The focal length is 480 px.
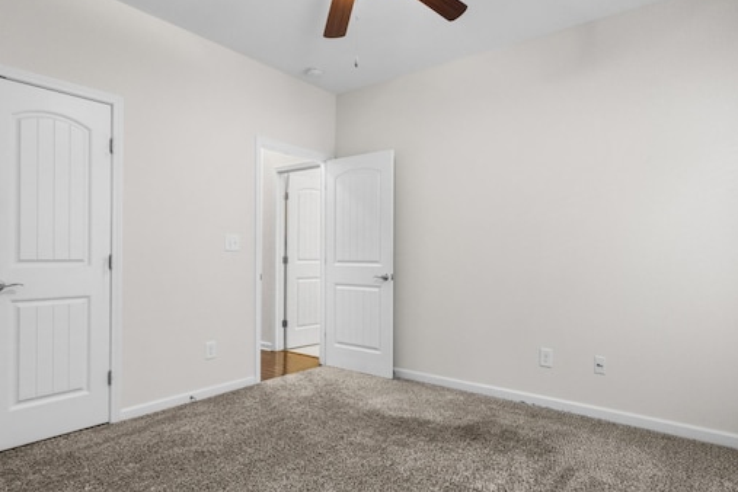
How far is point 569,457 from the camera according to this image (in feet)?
8.46

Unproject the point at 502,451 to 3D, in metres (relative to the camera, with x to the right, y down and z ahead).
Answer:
(0.74, 1.14, 2.65)

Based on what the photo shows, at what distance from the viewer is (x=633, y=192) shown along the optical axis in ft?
10.1

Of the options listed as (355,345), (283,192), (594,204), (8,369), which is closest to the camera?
(8,369)

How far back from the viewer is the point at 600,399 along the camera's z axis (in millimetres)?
3199

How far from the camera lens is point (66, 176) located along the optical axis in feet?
9.57

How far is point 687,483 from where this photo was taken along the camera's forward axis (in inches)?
89.7

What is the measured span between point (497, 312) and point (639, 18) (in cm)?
222

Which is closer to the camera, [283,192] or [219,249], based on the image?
[219,249]

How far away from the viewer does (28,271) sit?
109 inches

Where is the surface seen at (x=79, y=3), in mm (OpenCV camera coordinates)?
(-1740, -1459, 2956)

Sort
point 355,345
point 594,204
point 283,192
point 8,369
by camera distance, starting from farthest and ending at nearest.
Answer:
point 283,192, point 355,345, point 594,204, point 8,369

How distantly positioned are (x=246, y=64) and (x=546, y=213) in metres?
2.64

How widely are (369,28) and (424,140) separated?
109 centimetres

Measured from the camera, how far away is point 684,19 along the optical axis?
2.90 meters

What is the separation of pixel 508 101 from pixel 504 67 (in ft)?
0.87

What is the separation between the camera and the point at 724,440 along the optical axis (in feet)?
8.96

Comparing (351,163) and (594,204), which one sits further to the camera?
(351,163)

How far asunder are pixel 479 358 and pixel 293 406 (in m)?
1.47

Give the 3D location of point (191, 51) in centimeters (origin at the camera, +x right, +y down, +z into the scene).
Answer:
(-129, -142, 356)

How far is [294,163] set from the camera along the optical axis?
5.24 meters

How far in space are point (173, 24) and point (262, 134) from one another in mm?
1025

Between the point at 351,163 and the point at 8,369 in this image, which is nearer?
the point at 8,369
